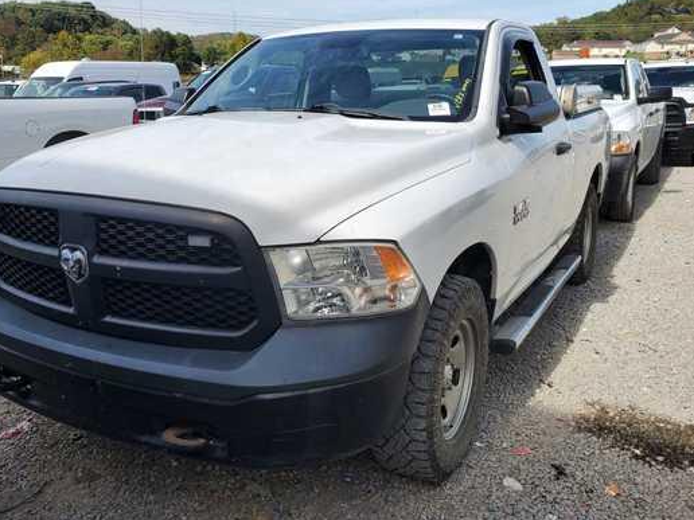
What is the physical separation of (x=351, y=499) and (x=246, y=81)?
234 centimetres

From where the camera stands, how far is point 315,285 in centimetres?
221

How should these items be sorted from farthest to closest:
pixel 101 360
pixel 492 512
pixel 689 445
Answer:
pixel 689 445, pixel 492 512, pixel 101 360

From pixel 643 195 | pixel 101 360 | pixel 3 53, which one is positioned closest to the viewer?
pixel 101 360

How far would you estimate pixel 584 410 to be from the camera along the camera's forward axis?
11.8 feet

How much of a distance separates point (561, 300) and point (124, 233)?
12.7 feet

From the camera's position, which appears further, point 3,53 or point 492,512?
point 3,53

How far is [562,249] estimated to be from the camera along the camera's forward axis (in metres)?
5.17

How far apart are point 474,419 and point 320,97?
5.63 feet

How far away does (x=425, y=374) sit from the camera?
251cm

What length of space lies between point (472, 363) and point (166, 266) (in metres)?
1.42

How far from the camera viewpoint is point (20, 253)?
2561 millimetres

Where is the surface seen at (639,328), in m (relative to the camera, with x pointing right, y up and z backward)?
(1.90, -0.44, -4.77)

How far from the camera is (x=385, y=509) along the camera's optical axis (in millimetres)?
2737

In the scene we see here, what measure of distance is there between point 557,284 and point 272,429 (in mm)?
2666

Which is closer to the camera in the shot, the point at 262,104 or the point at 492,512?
the point at 492,512

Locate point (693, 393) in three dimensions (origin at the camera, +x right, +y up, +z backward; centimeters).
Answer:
(178, -68, -379)

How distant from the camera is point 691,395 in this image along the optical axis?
12.3 ft

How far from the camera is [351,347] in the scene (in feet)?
7.17

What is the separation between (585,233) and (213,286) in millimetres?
3880

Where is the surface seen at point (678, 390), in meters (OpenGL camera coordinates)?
(1.71, -0.67, -3.81)

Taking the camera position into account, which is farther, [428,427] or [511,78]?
[511,78]

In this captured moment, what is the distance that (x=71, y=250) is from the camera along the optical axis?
2.36m
